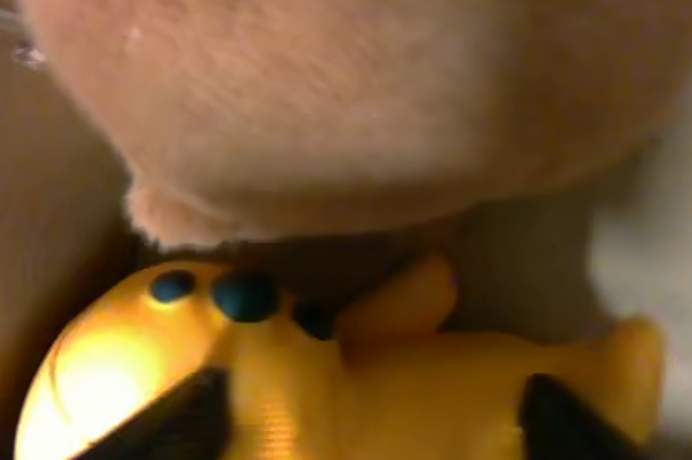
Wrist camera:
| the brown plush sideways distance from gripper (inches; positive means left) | 0.2 |
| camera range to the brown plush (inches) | 2.7 |
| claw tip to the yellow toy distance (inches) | 0.3 |
